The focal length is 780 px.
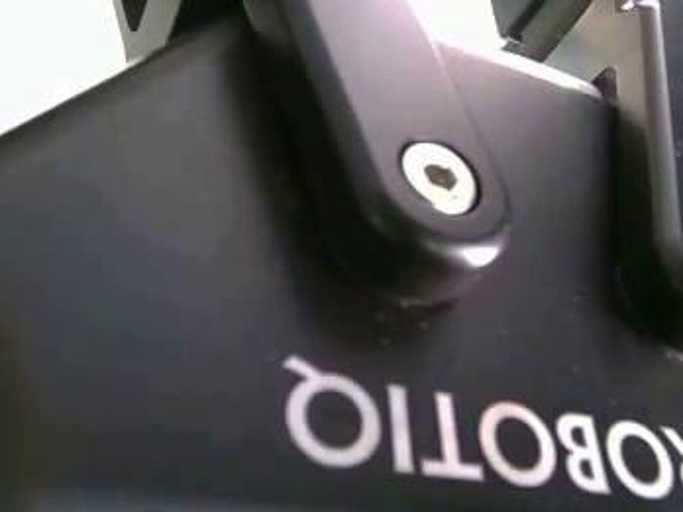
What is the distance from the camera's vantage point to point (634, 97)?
0.346 ft

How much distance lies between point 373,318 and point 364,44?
3.0cm

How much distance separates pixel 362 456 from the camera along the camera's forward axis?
64mm

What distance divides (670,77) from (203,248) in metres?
0.072

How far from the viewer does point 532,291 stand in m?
0.082

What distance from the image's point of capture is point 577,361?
79 mm

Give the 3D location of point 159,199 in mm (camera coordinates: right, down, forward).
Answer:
(-16, -5, 71)

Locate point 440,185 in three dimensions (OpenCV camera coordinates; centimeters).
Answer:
(1.0, -0.7, 7.7)

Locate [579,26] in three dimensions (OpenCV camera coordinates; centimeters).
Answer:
(4.1, -4.0, 13.2)

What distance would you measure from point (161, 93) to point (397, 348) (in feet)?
0.113

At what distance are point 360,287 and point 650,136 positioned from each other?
0.160ft

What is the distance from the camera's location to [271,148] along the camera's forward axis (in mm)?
80

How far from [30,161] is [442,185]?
3.8 centimetres

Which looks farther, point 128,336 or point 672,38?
point 672,38

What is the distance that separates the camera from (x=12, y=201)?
6.6cm

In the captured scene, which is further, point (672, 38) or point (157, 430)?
point (672, 38)

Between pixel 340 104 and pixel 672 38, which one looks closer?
pixel 340 104

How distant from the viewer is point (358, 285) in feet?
0.241

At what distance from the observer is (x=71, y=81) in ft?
1.204

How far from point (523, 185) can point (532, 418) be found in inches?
1.17

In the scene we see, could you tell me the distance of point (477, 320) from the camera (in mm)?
77
